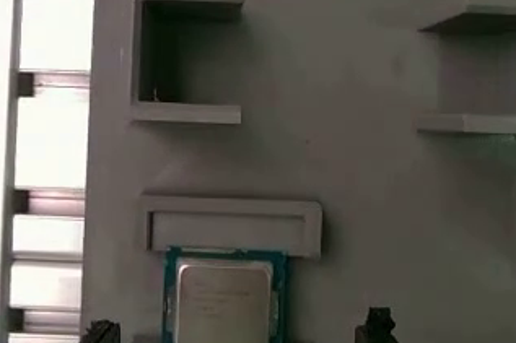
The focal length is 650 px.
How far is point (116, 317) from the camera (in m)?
0.21
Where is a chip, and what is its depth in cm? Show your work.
Location: (225, 296)
Edges: (165, 306), (283, 310)
Span in the image = sqrt((283 - 165)^2 + (310 - 306)^2) = 118 px
Actual span: about 3.7 cm
Distance from the camera = focal length * actual span / span in the image = 650 * 3.7 / 118 = 20.4 cm
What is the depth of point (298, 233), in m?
0.20
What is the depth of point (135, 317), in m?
0.21
